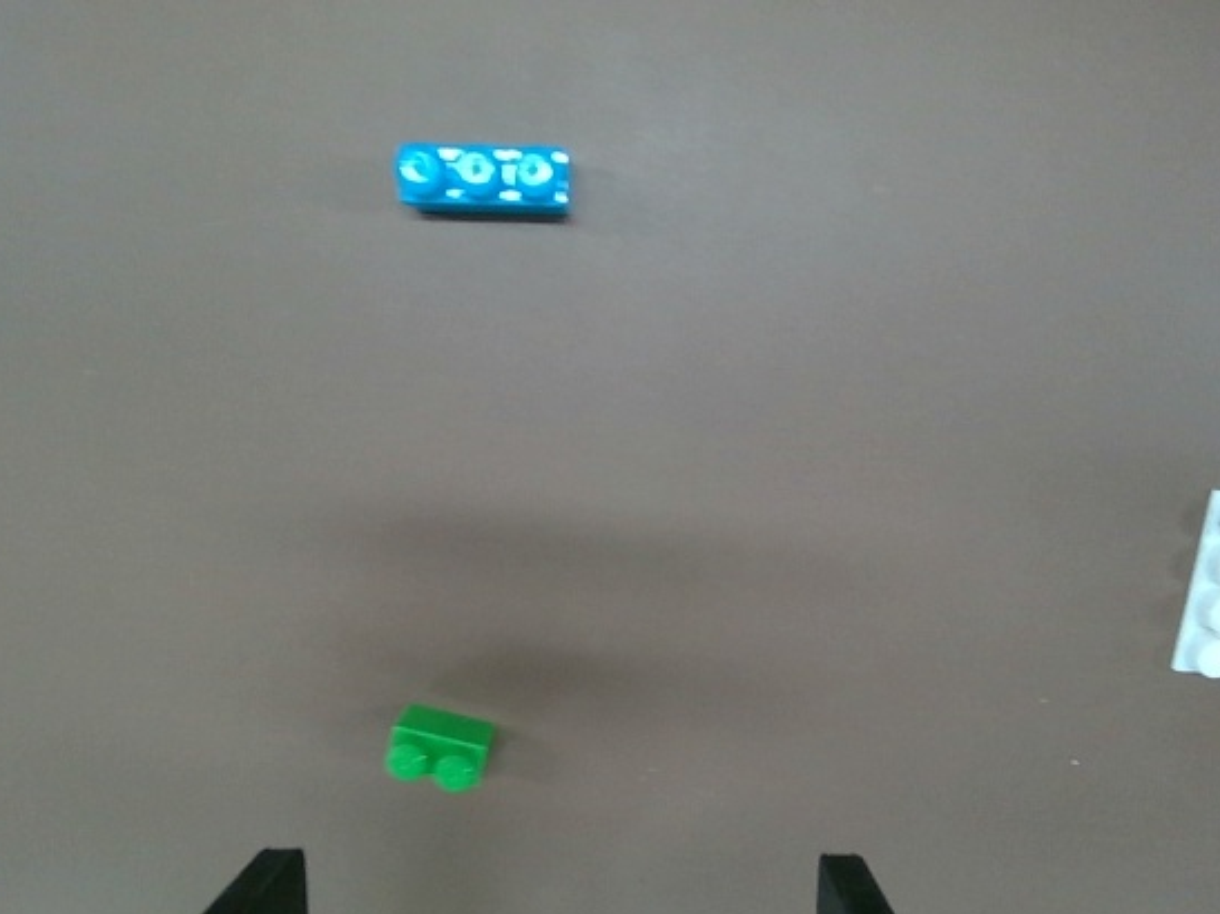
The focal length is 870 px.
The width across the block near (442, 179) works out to 3.7cm.
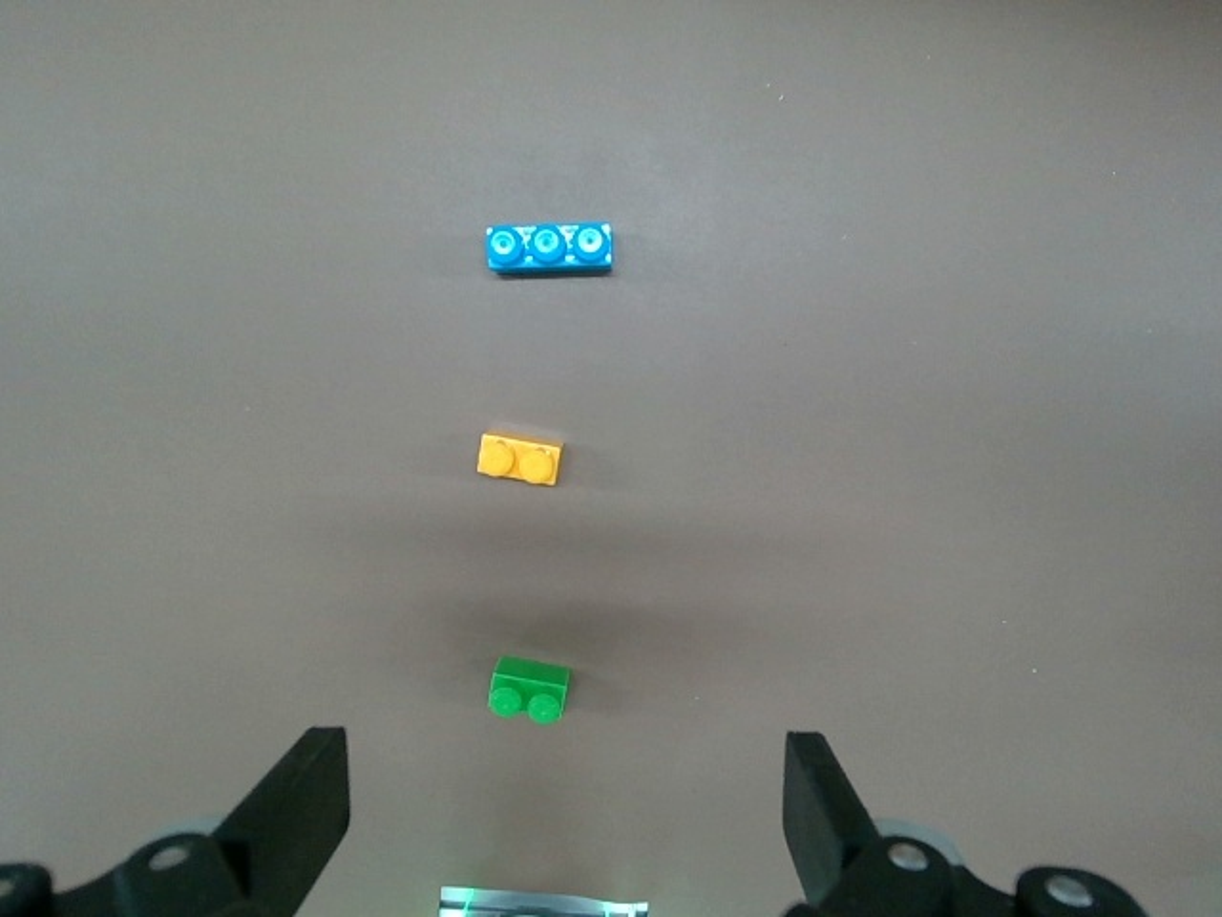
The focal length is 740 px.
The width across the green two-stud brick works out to 4.3cm.
